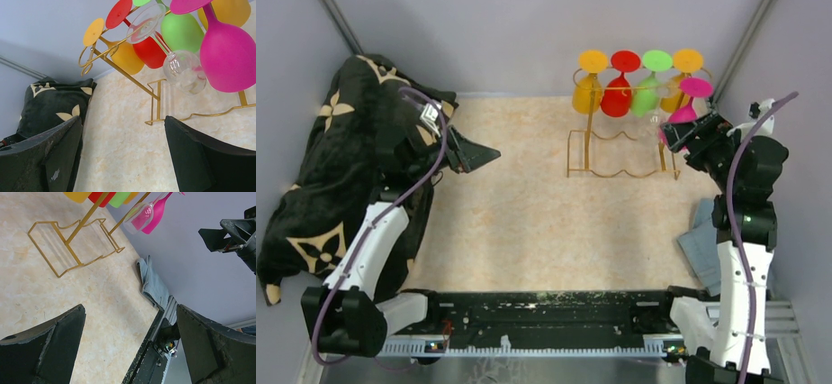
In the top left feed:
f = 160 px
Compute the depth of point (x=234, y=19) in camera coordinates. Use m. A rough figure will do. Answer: It's about 0.31 metres away.
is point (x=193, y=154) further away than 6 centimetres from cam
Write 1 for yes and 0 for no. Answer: 1
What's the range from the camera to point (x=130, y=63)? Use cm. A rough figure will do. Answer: The depth is 44 centimetres.
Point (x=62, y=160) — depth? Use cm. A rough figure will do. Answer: Its depth is about 10 centimetres.
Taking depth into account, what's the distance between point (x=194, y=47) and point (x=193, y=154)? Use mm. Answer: About 318 millimetres, straight-line.
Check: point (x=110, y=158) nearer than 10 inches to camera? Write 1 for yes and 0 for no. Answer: 0
